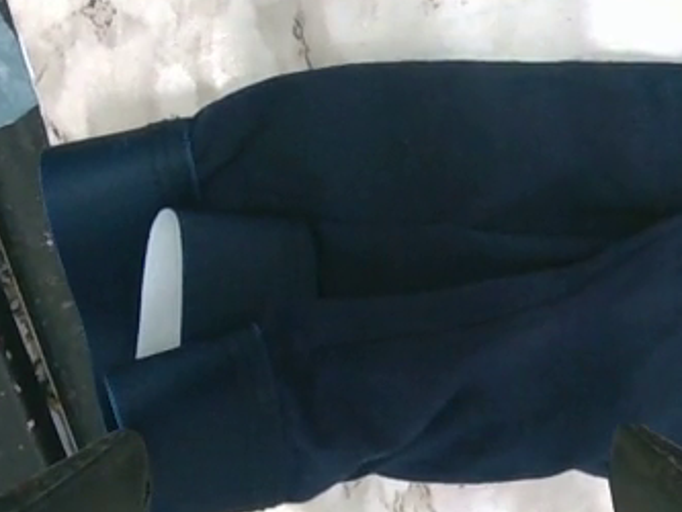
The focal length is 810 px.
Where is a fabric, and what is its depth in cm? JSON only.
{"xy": [455, 271], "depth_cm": 17.1}
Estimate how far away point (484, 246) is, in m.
0.17
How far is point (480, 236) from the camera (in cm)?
16.9
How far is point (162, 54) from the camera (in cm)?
17.2
